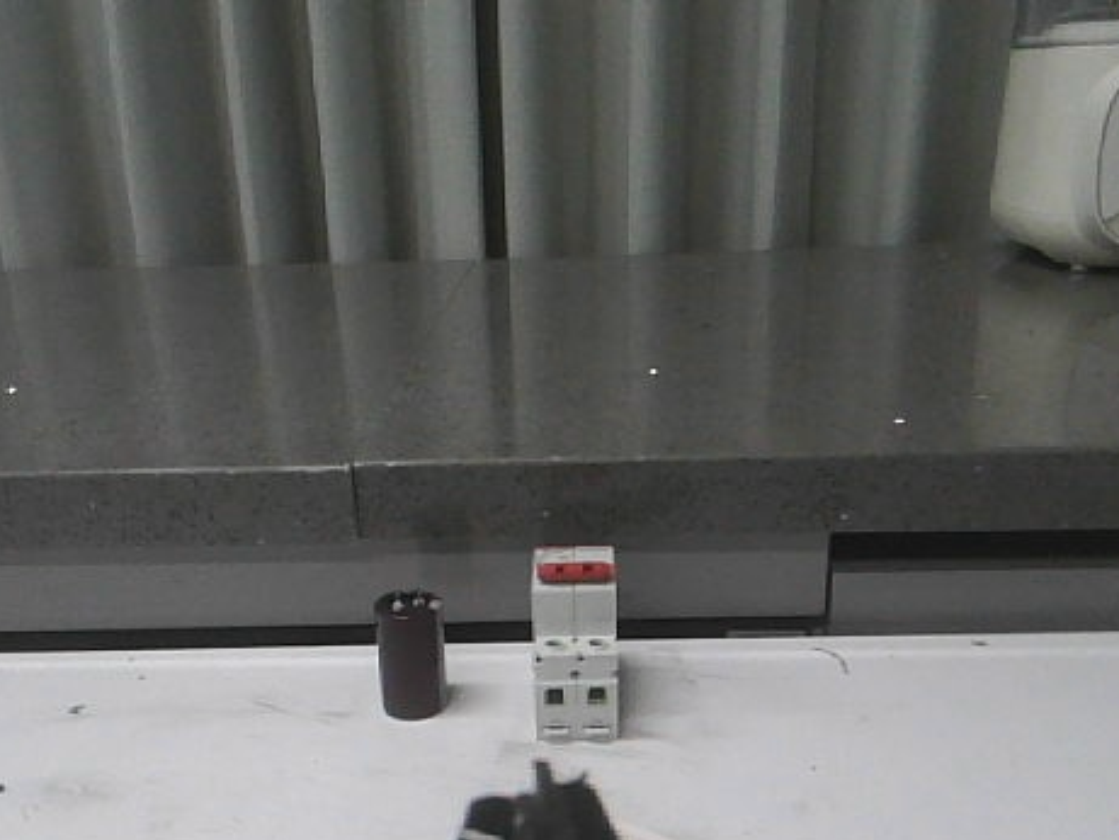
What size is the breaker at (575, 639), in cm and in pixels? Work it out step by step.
Real span ≈ 8.2 cm
Endpoints: (575, 547), (575, 739)
Span in the image = 739 - 547 = 192 px
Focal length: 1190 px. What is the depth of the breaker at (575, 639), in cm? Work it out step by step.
Distance = focal length × real span / span in the image = 1190 × 8.2 / 192 = 50.8 cm
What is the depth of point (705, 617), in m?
0.593
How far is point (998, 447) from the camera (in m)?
0.552
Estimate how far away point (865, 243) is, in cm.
113.0
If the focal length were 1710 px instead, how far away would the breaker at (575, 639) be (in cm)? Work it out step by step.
Distance = focal length × real span / span in the image = 1710 × 8.2 / 192 = 73.0 cm
